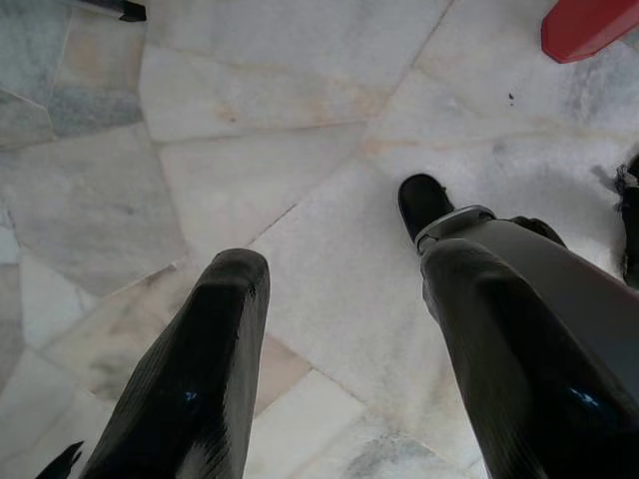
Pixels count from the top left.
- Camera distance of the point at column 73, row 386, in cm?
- 75.9 cm.
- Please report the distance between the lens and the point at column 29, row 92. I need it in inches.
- 26.9 in.
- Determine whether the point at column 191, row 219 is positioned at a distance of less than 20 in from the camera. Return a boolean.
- False
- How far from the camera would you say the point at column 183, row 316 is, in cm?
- 6.7 cm.
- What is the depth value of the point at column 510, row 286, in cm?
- 7.3 cm.
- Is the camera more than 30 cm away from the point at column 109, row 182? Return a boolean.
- True
